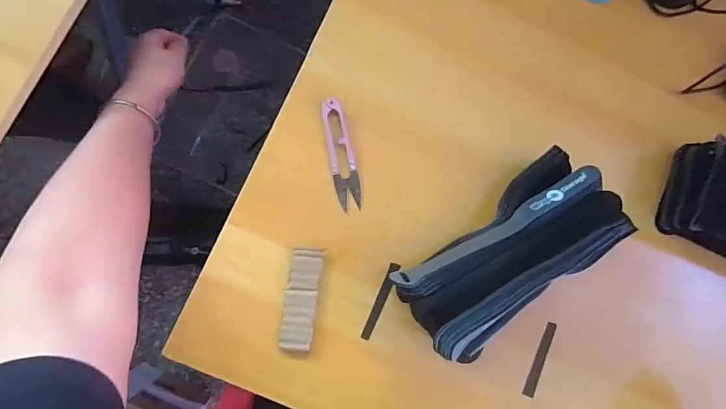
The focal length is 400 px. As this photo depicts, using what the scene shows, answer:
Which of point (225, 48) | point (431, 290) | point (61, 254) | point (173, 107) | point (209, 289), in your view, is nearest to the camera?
point (61, 254)

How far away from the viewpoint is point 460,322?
31.3 centimetres

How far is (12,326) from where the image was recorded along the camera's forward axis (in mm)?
227

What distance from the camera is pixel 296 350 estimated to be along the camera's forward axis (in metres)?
0.35

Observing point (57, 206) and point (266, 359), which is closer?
point (57, 206)

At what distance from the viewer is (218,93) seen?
83.8 cm

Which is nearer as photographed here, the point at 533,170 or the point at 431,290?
the point at 431,290

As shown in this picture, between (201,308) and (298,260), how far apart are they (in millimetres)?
92

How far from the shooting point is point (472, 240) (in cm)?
33.7

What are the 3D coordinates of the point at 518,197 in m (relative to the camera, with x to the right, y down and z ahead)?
(0.137, -0.006, 0.355)

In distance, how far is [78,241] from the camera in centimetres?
27.6

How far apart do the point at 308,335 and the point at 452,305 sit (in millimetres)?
128

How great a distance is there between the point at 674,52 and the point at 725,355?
34.3cm

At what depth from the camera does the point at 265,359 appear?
0.35m

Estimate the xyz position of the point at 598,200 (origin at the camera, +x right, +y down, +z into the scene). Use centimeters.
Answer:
(20.0, -0.3, 34.2)

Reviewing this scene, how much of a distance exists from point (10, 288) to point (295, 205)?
20.4 centimetres

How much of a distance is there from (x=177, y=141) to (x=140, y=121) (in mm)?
500

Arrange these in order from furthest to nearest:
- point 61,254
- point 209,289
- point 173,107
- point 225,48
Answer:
point 225,48 > point 173,107 > point 209,289 > point 61,254

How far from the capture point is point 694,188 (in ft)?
1.23

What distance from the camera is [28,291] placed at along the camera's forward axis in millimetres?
243

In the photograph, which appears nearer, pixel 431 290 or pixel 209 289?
pixel 431 290

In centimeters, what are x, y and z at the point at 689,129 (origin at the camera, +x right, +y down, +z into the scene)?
(33.5, -7.7, 41.4)

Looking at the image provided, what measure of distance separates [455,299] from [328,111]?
200mm
